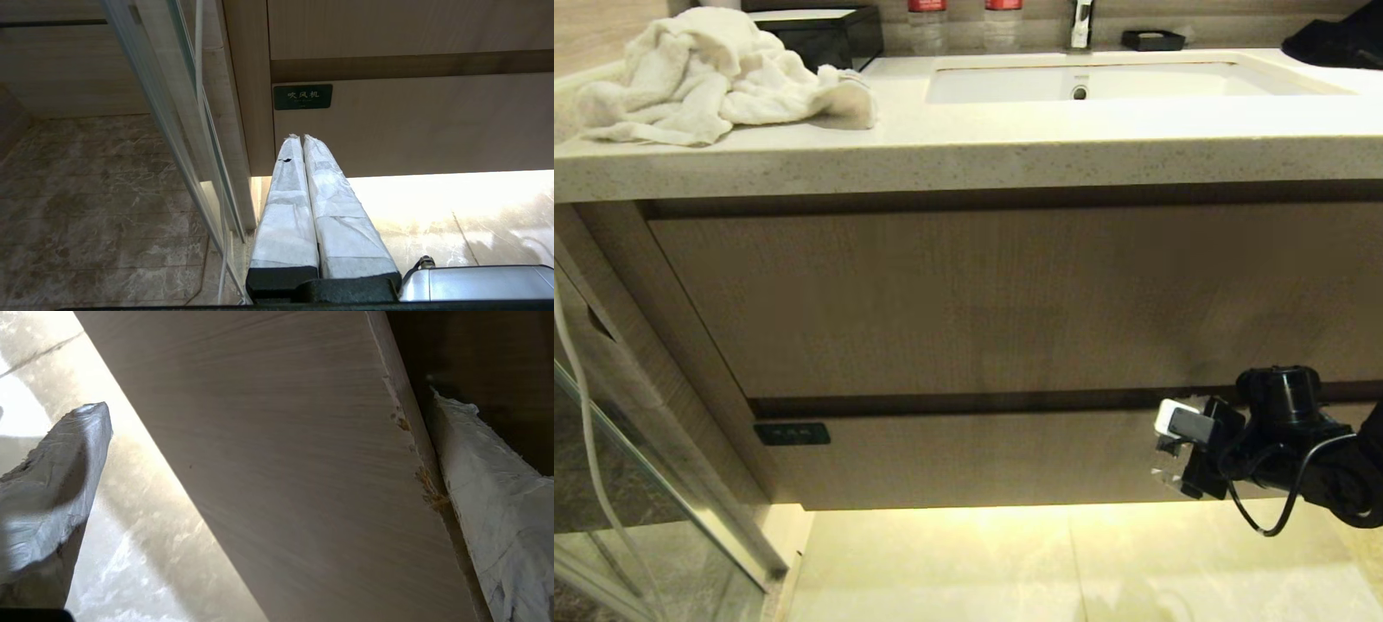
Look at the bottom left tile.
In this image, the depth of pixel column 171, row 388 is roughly 0.196 m.
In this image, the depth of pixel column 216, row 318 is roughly 0.138 m.
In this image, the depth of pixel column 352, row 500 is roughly 0.151 m.
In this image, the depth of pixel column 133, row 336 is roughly 0.193 m.
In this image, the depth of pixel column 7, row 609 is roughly 0.063 m.
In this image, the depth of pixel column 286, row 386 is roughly 0.136 m.
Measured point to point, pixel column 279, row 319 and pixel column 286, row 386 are 0.024 m apart.
